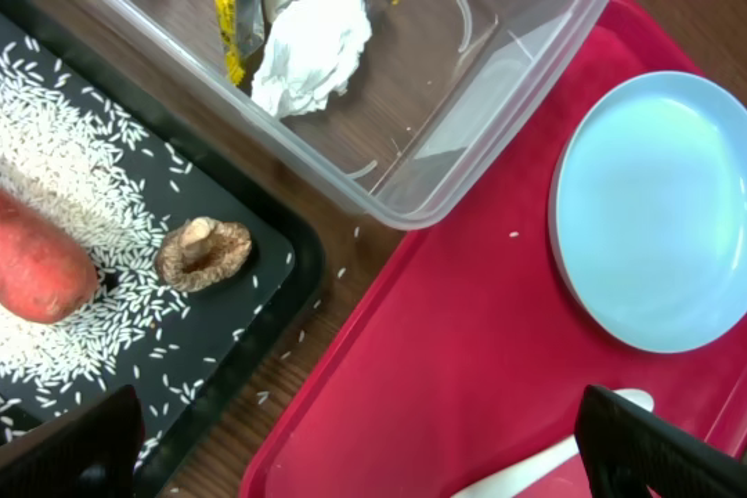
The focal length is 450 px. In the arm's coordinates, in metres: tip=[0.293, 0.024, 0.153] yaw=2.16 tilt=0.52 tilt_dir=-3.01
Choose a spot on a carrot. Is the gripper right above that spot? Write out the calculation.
Carrot: at (32, 267)
Going straight down, the gripper lands at: (291, 312)
Error right in the image ≈ -0.111 m
Error up in the image ≈ 0.025 m
Image right, in the arm's axes = (cos(yaw), sin(yaw)) = (cos(2.16), sin(2.16)) = (-0.556, 0.831)
Image up, in the arm's axes = (-sin(yaw), cos(yaw)) = (-0.831, -0.556)
Move = error right · image right + error up · image up = -0.111 · (-0.556, 0.831) + 0.025 · (-0.831, -0.556) = (0.041, -0.106) m
Target = tip + move = (0.293, 0.024) + (0.041, -0.106) = (0.334, -0.082) m
Length of the move = √(0.041² + (-0.106)²) = 0.114 m
Lined up (within 0.02 m)? 0.114 ≥ 0.02, so no
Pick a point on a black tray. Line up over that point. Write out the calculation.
Black tray: at (228, 195)
Going straight down, the gripper lands at: (291, 312)
Error right in the image ≈ -0.034 m
Error up in the image ≈ 0.062 m
Image right, in the arm's axes = (cos(yaw), sin(yaw)) = (cos(2.16), sin(2.16)) = (-0.556, 0.831)
Image up, in the arm's axes = (-sin(yaw), cos(yaw)) = (-0.831, -0.556)
Move = error right · image right + error up · image up = -0.034 · (-0.556, 0.831) + 0.062 · (-0.831, -0.556) = (-0.033, -0.063) m
Target = tip + move = (0.293, 0.024) + (-0.033, -0.063) = (0.260, -0.039) m
Length of the move = √((-0.033)² + (-0.063)²) = 0.071 m
Lined up already (within 0.02 m)? 0.071 ≥ 0.02, so no
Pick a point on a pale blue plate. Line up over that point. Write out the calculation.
Pale blue plate: at (664, 202)
Going straight down, the gripper lands at: (291, 312)
Error right in the image ≈ 0.261 m
Error up in the image ≈ 0.071 m
Image right, in the arm's axes = (cos(yaw), sin(yaw)) = (cos(2.16), sin(2.16)) = (-0.556, 0.831)
Image up, in the arm's axes = (-sin(yaw), cos(yaw)) = (-0.831, -0.556)
Move = error right · image right + error up · image up = 0.261 · (-0.556, 0.831) + 0.071 · (-0.831, -0.556) = (-0.204, 0.177) m
Target = tip + move = (0.293, 0.024) + (-0.204, 0.177) = (0.089, 0.201) m
Length of the move = √((-0.204)² + 0.177²) = 0.270 m
Lined up already (within 0.02 m)? 0.270 ≥ 0.02, so no
